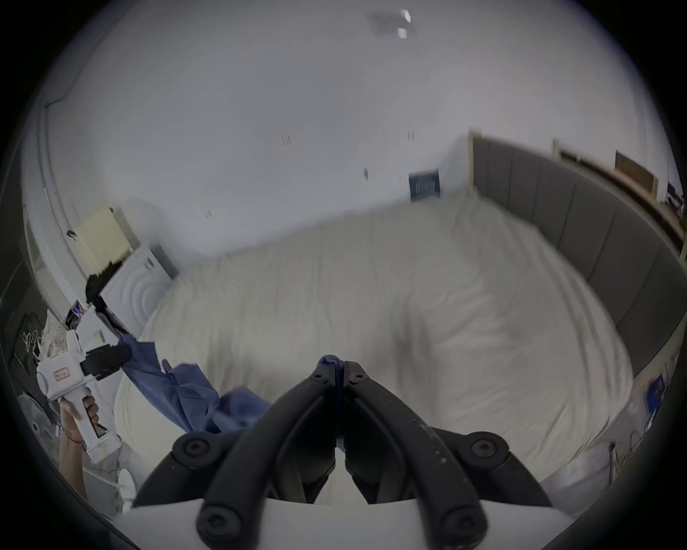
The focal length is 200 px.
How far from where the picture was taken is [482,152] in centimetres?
69.9

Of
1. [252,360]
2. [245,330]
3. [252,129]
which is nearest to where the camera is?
[252,360]

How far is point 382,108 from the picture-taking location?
753 mm

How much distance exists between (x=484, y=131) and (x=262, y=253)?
1401 millimetres

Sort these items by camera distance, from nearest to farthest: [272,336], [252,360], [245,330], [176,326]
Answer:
[252,360] < [272,336] < [245,330] < [176,326]

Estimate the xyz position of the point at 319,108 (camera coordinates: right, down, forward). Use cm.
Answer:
(-11.6, -79.3, 74.9)

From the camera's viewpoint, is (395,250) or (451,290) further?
(395,250)

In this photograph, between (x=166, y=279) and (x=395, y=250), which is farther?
(x=166, y=279)

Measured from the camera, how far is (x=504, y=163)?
57.0 centimetres

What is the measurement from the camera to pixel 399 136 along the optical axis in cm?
84.2

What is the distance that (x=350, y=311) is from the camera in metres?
0.548

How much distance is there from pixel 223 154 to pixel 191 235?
0.624 metres

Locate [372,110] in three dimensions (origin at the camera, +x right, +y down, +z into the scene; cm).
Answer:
(13.7, -79.3, 76.1)

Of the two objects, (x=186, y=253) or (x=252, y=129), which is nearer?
(x=252, y=129)

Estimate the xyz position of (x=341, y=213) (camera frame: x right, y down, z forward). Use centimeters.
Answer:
(-1.4, -34.8, 110.6)

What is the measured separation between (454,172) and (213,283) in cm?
141.7

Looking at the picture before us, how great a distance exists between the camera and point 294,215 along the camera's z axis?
1102mm

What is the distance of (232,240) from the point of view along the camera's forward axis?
1.178 meters

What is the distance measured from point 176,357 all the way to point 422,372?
821 mm

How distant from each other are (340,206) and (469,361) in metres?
0.960

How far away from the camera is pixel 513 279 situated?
17.53 inches

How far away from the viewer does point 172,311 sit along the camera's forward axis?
0.798 m

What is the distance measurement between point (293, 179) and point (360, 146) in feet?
1.260
